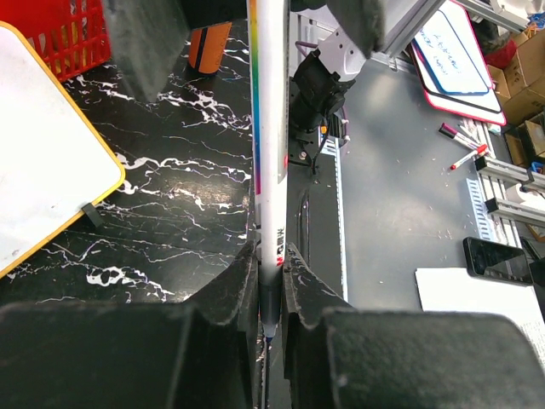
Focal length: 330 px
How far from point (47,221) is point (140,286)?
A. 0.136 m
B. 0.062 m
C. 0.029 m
A
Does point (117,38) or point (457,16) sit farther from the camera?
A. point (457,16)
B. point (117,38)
A
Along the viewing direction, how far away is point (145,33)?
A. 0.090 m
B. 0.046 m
A
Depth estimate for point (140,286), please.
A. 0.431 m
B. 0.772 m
A
